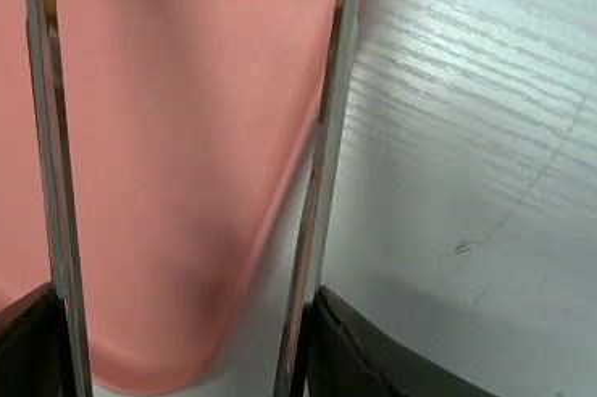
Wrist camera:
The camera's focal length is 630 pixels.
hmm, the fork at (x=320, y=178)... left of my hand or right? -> right
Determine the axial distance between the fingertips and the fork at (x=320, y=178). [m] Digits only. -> 0.049
